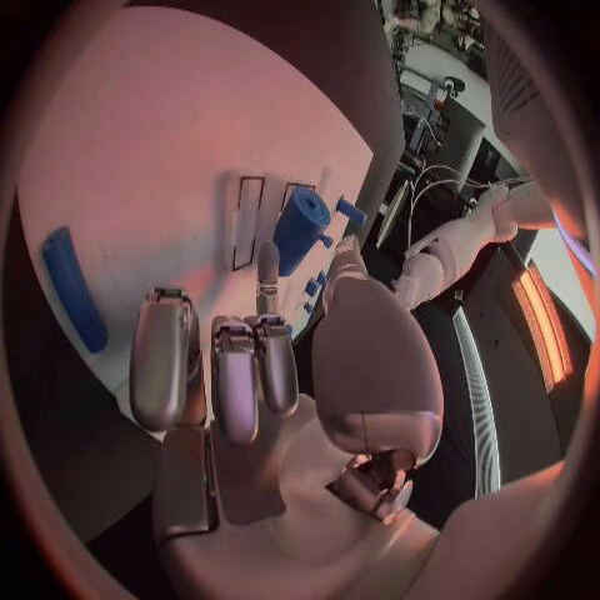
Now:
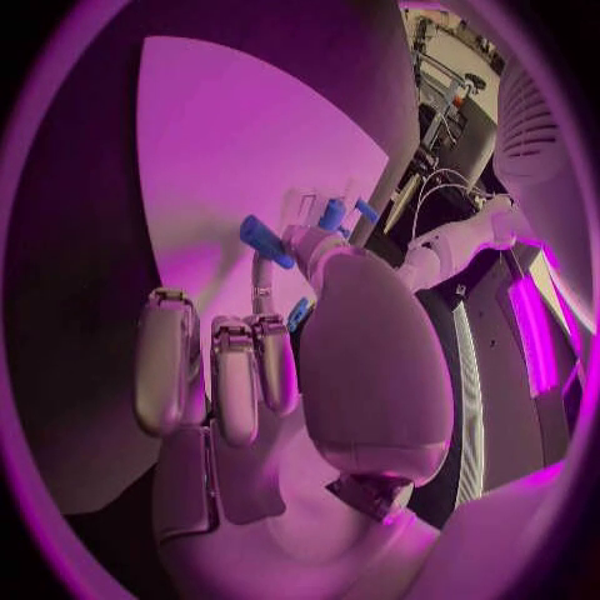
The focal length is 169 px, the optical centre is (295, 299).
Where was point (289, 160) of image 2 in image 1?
[216, 127]
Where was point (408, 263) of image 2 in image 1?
[406, 274]
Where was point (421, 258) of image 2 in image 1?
[421, 266]
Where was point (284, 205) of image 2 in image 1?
[220, 197]
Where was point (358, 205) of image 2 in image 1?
[341, 206]
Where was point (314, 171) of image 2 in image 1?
[265, 147]
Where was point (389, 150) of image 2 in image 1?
[374, 145]
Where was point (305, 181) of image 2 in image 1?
[252, 162]
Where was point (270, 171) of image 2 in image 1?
[184, 143]
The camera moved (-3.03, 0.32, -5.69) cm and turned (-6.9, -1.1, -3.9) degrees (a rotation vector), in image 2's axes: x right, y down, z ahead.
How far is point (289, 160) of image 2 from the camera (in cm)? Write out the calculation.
Same point in image 1: (216, 127)
Lens distortion: too large to triangulate
Depth by eye ≈ 11.3 cm
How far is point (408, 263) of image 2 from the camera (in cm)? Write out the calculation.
Same point in image 1: (406, 274)
Lens distortion: too large to triangulate
Depth by eye ≈ 38.3 cm
